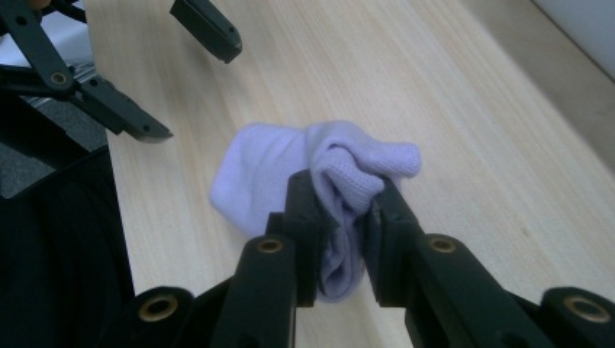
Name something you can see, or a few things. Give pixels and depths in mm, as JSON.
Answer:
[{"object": "lilac cloth", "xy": [261, 171], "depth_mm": 103}]

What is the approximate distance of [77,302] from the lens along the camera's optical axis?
0.261 m

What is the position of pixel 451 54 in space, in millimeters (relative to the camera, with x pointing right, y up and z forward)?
(82, 68, 178)

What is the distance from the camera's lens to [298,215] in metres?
0.073

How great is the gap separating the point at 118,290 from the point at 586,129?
1.127 ft

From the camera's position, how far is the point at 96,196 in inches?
13.20

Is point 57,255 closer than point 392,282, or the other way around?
point 392,282

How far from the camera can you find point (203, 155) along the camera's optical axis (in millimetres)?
188

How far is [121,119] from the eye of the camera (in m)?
0.144

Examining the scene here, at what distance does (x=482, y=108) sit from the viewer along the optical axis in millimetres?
165

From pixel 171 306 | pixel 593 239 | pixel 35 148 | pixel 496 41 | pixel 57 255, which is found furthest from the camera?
pixel 35 148

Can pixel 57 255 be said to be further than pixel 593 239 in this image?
Yes

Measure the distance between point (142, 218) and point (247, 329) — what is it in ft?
0.525

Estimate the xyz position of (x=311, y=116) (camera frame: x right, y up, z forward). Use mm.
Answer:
(2, 33, 182)

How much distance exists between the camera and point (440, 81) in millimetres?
174

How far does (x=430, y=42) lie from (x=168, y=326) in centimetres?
19.1

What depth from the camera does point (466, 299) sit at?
52mm

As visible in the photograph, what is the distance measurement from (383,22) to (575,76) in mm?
105
